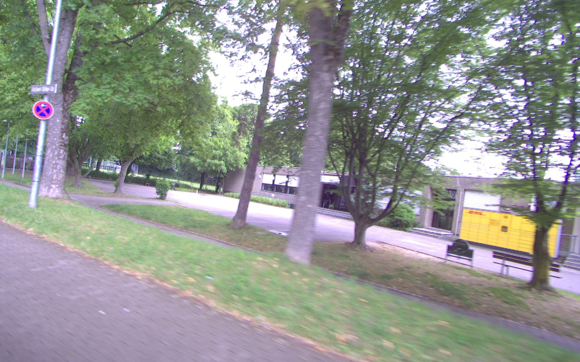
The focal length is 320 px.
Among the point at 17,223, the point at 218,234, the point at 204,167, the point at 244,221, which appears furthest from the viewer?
the point at 204,167

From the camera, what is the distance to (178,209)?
754 inches

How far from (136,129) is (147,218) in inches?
170

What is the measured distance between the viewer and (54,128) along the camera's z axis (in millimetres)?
10119

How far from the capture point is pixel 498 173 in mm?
12060

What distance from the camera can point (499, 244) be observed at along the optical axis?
17929mm

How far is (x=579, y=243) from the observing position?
17452 millimetres

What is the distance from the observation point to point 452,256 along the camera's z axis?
13.3 m

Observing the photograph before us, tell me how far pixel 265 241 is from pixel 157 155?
35599 mm

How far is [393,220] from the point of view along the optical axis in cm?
2401

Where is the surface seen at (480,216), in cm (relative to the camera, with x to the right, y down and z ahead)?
(1102, 202, 1884)

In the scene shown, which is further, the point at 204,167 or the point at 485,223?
the point at 204,167

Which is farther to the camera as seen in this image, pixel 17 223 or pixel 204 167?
pixel 204 167

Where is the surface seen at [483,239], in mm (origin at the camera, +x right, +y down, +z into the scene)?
(11060, 3230, 18585)

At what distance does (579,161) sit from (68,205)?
14.9 metres

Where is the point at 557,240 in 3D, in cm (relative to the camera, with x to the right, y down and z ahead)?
(1323, 286, 1611)

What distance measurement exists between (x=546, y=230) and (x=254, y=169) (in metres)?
10.7

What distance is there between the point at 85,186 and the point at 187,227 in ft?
57.5

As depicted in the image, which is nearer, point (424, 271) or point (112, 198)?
point (424, 271)

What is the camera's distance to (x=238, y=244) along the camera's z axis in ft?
39.7

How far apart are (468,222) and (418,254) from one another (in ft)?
22.2

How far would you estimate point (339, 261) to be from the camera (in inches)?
441

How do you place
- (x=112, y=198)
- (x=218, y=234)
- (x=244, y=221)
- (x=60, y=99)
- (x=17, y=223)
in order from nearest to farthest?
(x=17, y=223) < (x=60, y=99) < (x=218, y=234) < (x=244, y=221) < (x=112, y=198)
